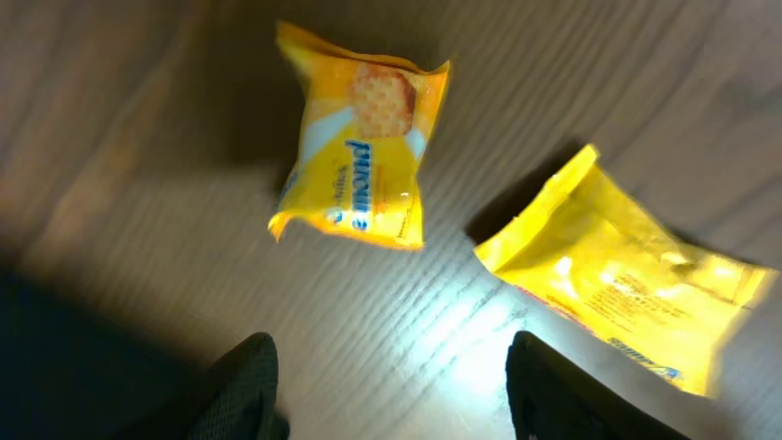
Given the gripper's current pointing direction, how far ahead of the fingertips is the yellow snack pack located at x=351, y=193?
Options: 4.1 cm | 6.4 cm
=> 6.4 cm
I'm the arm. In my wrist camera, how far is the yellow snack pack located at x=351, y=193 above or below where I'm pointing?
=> up by 1.9 cm
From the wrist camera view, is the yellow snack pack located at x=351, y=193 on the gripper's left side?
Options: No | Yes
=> Yes
